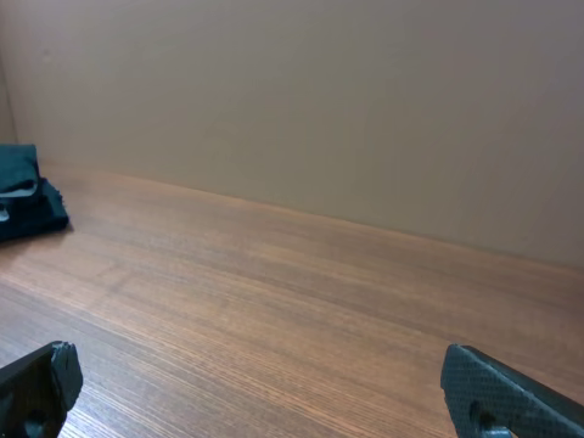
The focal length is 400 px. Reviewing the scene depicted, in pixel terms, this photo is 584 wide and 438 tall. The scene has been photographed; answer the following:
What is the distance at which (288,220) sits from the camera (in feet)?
2.102

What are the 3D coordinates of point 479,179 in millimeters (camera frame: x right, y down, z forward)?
(255, -54, 557)

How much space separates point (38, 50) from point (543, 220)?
970 mm

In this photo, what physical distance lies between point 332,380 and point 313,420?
0.046 m

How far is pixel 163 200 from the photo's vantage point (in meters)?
0.698

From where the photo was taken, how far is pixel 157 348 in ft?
1.186

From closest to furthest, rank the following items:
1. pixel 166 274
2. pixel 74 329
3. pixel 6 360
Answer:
pixel 6 360 → pixel 74 329 → pixel 166 274

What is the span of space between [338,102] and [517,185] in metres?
0.267

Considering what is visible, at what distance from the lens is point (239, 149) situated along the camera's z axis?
2.252ft

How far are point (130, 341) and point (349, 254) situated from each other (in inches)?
11.93

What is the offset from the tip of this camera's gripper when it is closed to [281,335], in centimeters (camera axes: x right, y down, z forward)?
(-0.3, 8.0, 29.6)

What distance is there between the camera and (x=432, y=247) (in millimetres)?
581

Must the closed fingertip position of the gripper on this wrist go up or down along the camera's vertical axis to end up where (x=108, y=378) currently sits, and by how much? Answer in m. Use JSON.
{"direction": "down", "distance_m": 0.102}

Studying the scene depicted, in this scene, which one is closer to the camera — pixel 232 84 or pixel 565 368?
pixel 565 368

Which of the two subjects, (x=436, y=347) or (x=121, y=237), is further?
(x=121, y=237)

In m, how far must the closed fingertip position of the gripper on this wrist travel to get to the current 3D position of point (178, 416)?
0.247

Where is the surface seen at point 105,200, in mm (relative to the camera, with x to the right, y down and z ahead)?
(-336, -34, 685)

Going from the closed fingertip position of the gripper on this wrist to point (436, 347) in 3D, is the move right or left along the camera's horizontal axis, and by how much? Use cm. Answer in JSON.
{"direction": "right", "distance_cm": 14.5}

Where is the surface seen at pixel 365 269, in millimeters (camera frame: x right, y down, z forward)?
(94, 65, 517)

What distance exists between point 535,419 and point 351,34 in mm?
562

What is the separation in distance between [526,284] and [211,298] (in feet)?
1.261

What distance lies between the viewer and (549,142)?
51.1 centimetres

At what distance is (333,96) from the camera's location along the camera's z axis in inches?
23.26

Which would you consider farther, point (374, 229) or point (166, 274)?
point (374, 229)

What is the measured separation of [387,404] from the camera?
12.73 inches

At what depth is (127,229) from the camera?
58.2cm

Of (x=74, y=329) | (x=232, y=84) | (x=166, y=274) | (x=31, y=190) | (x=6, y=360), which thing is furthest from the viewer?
(x=232, y=84)
